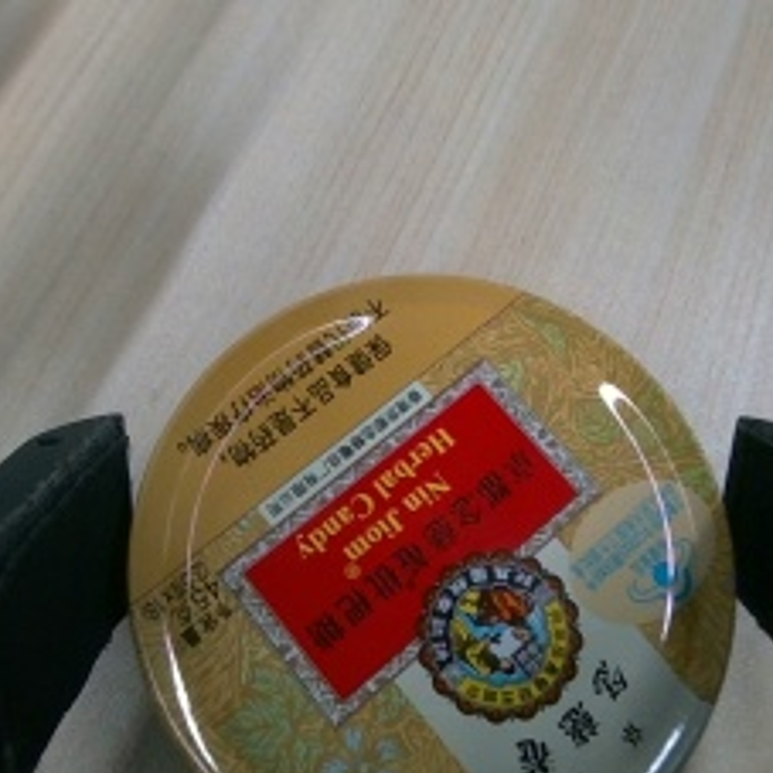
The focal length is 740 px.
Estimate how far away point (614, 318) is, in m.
0.12
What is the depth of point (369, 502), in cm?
8.7
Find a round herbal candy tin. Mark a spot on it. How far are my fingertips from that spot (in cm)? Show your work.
Where the fingertips would meet: pixel (424, 458), depth: about 11.4 cm
Round herbal candy tin: pixel (434, 553), depth: about 8.5 cm
Forward = object depth - fingertip depth = 8.5 - 11.4 = -2.9 cm
Right of the fingertips: about -0.1 cm
Down from the fingertips: about 0.9 cm
Distance = sqrt(forward^2 + right^2 + down^2) = sqrt((-2.9)^2 + (-0.1)^2 + 0.9^2) = 3.0 cm
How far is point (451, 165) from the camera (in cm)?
12.6
